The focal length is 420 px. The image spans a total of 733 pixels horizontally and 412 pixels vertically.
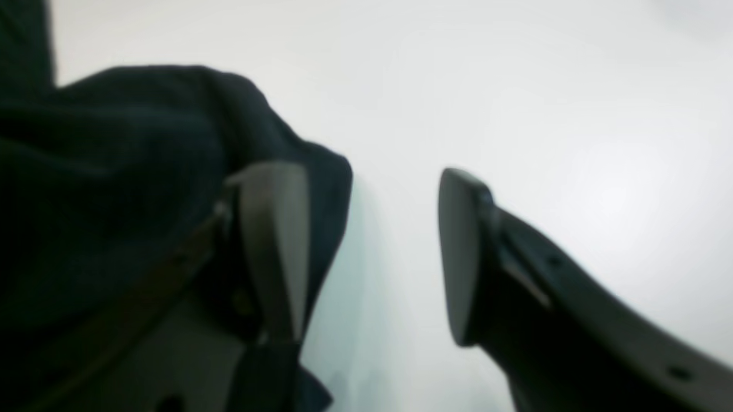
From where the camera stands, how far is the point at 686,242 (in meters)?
0.194

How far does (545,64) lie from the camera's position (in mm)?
221

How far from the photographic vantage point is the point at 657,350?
5.5 cm

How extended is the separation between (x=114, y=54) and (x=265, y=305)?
19.9cm

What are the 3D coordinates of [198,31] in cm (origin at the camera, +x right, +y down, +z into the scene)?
(-8.8, -9.2, 22.7)

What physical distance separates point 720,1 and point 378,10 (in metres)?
0.188

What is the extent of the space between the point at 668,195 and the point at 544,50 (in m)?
0.095

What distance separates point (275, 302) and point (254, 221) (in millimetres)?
19

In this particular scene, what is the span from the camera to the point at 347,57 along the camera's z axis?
0.223 metres

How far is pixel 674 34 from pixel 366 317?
22.1 cm

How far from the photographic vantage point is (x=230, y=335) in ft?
0.289

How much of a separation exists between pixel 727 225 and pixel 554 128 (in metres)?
0.092

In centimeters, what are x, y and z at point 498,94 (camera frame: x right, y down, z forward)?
(6.7, -5.6, 21.7)

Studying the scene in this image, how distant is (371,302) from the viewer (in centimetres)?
18.8

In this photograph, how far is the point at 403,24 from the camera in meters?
0.228

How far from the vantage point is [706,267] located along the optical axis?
19.1 centimetres

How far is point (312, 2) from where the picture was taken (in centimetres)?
23.2

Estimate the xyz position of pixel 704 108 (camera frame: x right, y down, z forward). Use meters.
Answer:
(0.172, -0.049, 0.214)
